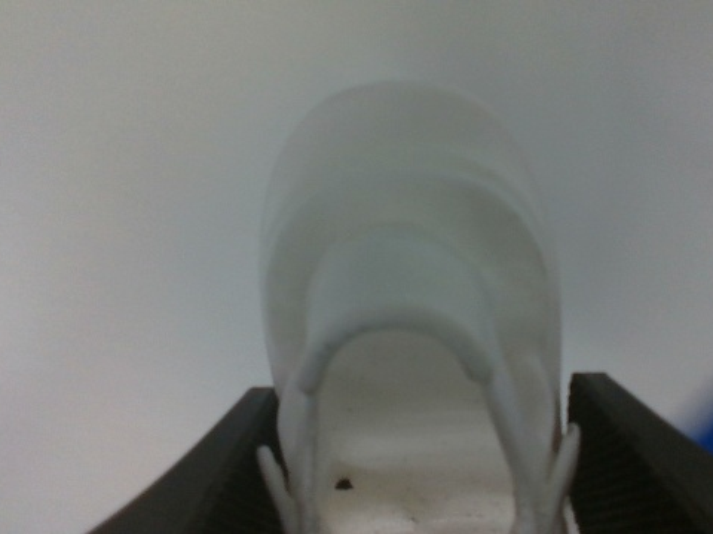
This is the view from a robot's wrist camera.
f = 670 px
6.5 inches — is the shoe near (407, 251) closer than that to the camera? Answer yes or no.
yes

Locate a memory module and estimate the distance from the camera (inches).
not in this picture

